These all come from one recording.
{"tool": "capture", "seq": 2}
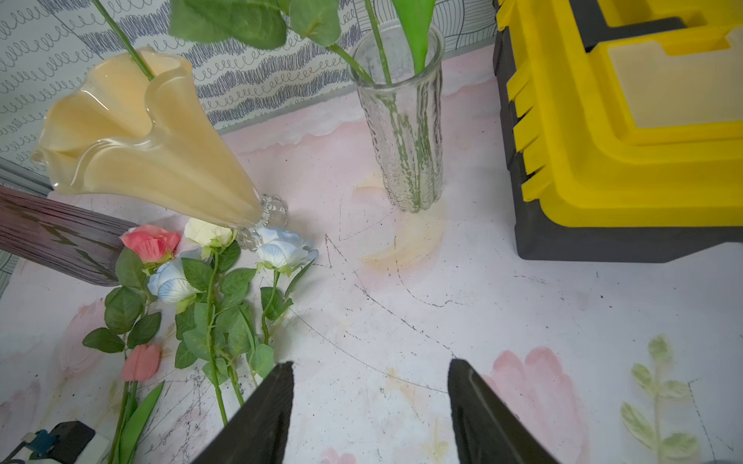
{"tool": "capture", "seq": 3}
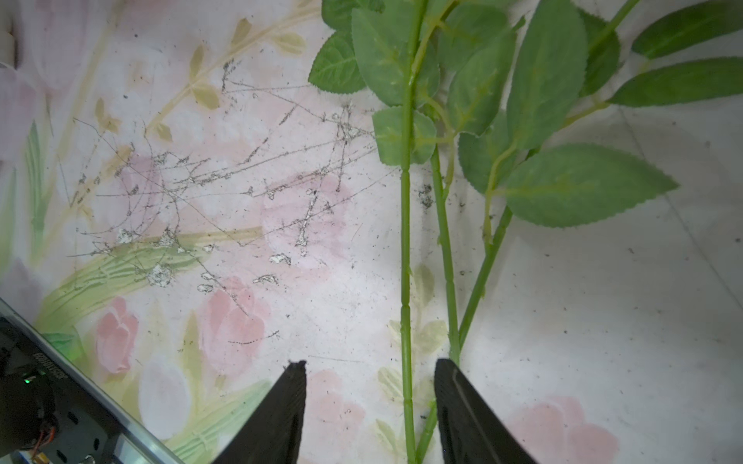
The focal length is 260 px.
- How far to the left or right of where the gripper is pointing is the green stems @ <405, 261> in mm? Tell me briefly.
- Something like 22 millimeters right.
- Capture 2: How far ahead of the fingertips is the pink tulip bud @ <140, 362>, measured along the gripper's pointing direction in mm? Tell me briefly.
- 168 millimeters in the pointing direction.
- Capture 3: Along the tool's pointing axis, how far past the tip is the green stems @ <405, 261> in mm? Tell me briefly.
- Estimated 75 millimeters.
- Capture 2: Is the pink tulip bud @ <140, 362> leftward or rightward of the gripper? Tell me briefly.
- From what I can see, left.
